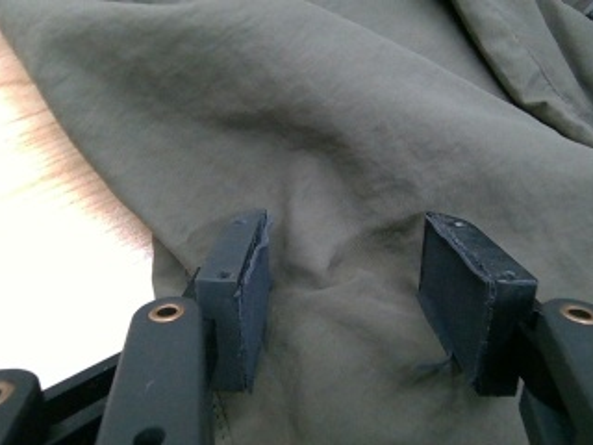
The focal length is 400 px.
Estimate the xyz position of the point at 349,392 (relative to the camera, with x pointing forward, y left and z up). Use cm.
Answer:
(9.1, -1.2, -3.9)

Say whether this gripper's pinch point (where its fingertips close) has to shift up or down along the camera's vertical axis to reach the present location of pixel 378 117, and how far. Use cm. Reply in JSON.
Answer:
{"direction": "up", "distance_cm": 3.7}

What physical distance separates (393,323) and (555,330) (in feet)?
0.131

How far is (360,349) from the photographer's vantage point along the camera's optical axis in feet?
0.314

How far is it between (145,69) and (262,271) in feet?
0.189

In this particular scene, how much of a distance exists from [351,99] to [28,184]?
101mm

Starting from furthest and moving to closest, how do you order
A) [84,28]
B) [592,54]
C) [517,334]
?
[592,54], [84,28], [517,334]

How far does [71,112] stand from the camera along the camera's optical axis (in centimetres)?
10.7

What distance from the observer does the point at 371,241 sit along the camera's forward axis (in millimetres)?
105

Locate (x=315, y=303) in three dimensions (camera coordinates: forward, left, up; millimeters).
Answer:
(103, -5, -21)

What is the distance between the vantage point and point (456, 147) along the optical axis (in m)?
0.111

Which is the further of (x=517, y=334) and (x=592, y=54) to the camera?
(x=592, y=54)

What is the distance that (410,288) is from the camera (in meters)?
0.104

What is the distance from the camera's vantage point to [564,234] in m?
0.121

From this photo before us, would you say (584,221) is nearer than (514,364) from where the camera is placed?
No

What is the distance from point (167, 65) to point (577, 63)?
0.536 feet

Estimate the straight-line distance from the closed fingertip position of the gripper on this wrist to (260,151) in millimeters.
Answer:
37

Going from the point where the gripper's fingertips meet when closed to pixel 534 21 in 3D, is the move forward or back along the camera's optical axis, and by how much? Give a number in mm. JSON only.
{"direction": "forward", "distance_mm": 48}

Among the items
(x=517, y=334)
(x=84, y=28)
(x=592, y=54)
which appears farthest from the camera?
(x=592, y=54)

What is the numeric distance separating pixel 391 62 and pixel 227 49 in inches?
2.15

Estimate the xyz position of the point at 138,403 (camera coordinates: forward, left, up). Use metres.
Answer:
(0.053, 0.021, -0.024)

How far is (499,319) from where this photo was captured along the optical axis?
7.1cm

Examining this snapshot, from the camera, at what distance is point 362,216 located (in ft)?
0.351

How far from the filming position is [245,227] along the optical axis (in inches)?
3.73

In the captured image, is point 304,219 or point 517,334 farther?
point 304,219

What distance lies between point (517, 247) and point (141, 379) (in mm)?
110

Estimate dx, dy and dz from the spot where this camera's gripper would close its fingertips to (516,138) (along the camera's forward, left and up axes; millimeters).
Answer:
(8, -54, 34)
